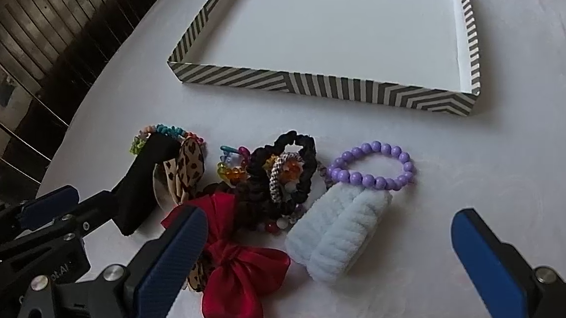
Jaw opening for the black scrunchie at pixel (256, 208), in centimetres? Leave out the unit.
5.2

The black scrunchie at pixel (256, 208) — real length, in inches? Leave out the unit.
3.2

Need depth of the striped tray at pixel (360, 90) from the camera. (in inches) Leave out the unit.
10.8

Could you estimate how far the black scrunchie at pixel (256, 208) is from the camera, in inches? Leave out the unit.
9.0

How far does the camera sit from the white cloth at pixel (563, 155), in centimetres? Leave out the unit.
23.9

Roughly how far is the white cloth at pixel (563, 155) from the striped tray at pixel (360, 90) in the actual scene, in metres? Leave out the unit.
0.223

